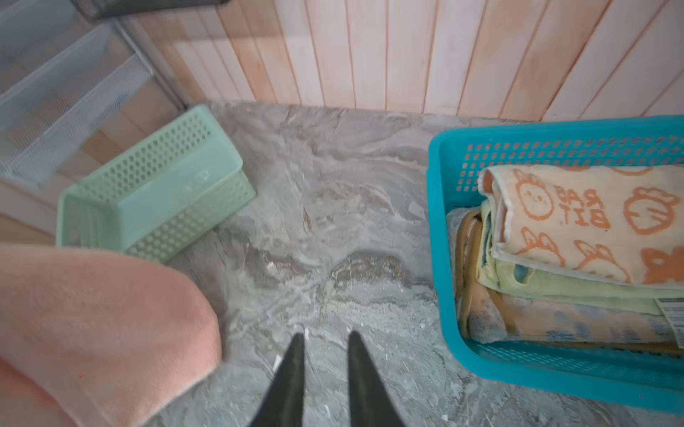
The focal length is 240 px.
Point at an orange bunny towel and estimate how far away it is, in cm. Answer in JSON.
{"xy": [592, 223], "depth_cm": 26.9}
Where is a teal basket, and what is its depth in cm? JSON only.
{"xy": [143, 206], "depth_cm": 54.0}
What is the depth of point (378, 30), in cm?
41.4
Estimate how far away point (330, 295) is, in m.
0.350
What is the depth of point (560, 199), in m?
0.280
